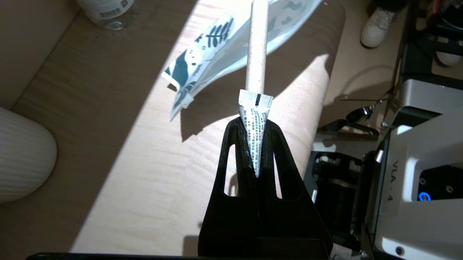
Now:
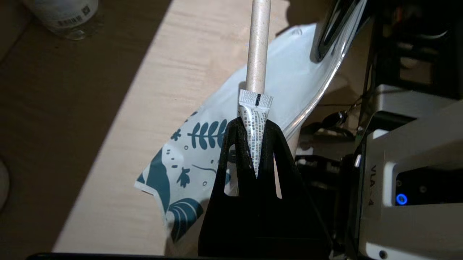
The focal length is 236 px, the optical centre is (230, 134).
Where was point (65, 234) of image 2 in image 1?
[99, 200]
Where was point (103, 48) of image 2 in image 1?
[137, 38]
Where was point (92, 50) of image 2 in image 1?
[127, 39]
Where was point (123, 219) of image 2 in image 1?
[149, 191]
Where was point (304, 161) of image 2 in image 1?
[326, 159]
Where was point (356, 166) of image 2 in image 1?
[378, 161]
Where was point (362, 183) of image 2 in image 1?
[382, 178]
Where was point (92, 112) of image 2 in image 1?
[125, 95]
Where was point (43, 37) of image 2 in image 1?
[87, 28]
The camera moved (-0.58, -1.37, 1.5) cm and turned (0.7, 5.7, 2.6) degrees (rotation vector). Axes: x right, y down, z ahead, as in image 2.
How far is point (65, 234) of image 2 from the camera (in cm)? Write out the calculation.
Same point in image 1: (99, 200)
Lens distortion: small
With the camera's turn undone = (99, 200) rotated by (-0.7, -5.7, -2.6) degrees = (69, 214)
Disparity in y = 214 - 234 = -20 px
Pixels from centre = 214 - 134 = 80 px
Depth = (focal length * move down - pixels from centre * move ahead) / disparity = (236 * (-1.37) - 80 * 1.5) / (-20) = (-323.32 - 120) / (-20) = -443.32 / (-20) = 22.2 cm
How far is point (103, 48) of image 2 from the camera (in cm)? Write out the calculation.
Same point in image 1: (137, 38)
Lens distortion: small
With the camera's turn undone = (137, 38) rotated by (-0.7, -5.7, -2.6) degrees = (105, 42)
Disparity in y = 42 - 48 = -6 px, too small to triangulate
Estimated depth: about 28.8 cm
